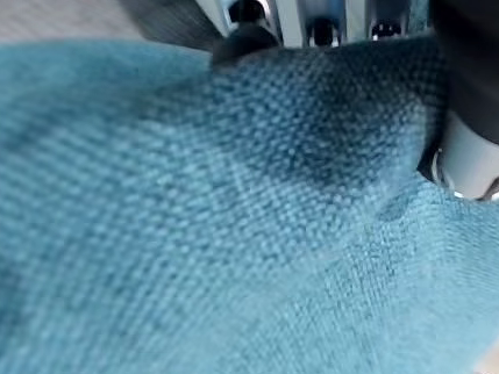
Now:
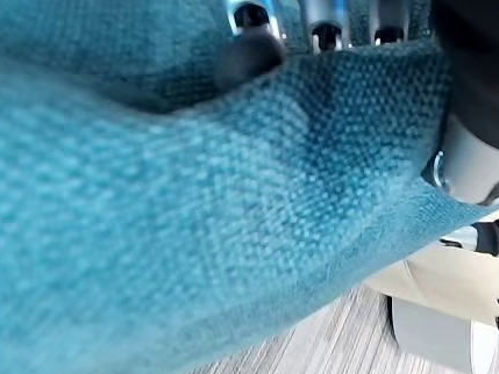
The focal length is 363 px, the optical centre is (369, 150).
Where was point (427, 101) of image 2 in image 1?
moved
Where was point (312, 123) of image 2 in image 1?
moved
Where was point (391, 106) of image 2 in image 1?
moved
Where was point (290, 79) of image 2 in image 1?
moved
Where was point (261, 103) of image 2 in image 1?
moved
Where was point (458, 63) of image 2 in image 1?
on the gripper
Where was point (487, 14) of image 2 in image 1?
on the gripper
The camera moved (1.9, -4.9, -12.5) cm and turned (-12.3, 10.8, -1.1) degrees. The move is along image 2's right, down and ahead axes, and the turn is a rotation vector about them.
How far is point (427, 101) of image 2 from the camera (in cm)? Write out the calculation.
In image 1: it moved, so can't triangulate
Depth by eye ≈ 8.9 cm
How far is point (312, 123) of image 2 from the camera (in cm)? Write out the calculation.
In image 1: it moved, so can't triangulate
Depth by eye ≈ 8.8 cm
